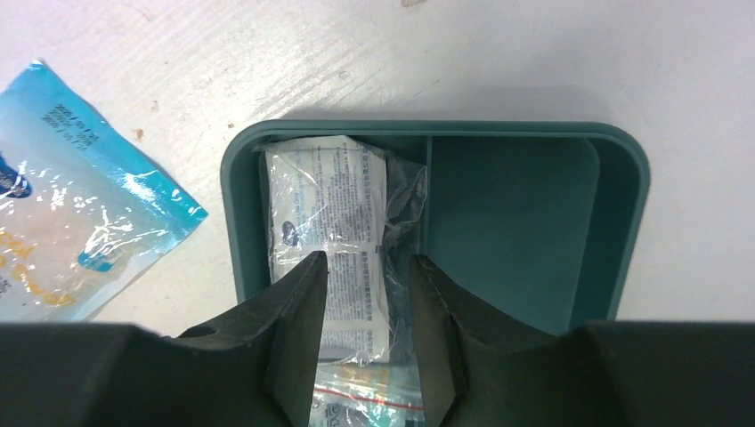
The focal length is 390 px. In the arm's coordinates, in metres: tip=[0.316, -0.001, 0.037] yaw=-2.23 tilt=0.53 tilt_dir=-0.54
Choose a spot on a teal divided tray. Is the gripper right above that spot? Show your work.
Teal divided tray: at (539, 186)
Where the gripper would land: (369, 244)
Error right in the picture ≈ 0.072 m
Error up in the picture ≈ 0.023 m
Picture right, in the arm's axes = (cos(yaw), sin(yaw)) = (cos(-2.23), sin(-2.23)) = (-0.612, -0.790)
Picture up, in the arm's axes = (-sin(yaw), cos(yaw)) = (0.790, -0.612)
Move = error right × picture right + error up × picture up = 0.072 × (-0.612, -0.790) + 0.023 × (0.790, -0.612) = (-0.026, -0.071) m
Goal = tip + move = (0.316, -0.001) + (-0.026, -0.071) = (0.290, -0.072) m
Distance to move = √((-0.026)² + (-0.071)²) = 0.076 m
Lined up (within 0.02 m)? 0.076 ≥ 0.02, so no
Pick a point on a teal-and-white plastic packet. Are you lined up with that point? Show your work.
Teal-and-white plastic packet: at (98, 213)
Where the gripper would land: (369, 244)
Error right in the picture ≈ -0.123 m
Error up in the picture ≈ 0.008 m
Picture right, in the arm's axes = (cos(yaw), sin(yaw)) = (cos(-2.23), sin(-2.23)) = (-0.612, -0.790)
Picture up, in the arm's axes = (-sin(yaw), cos(yaw)) = (0.790, -0.612)
Move = error right × picture right + error up × picture up = -0.123 × (-0.612, -0.790) + 0.008 × (0.790, -0.612) = (0.082, 0.092) m
Goal = tip + move = (0.316, -0.001) + (0.082, 0.092) = (0.398, 0.091) m
Distance to move = √(0.082² + 0.092²) = 0.123 m
Lined up (within 0.02 m)? 0.123 ≥ 0.02, so no
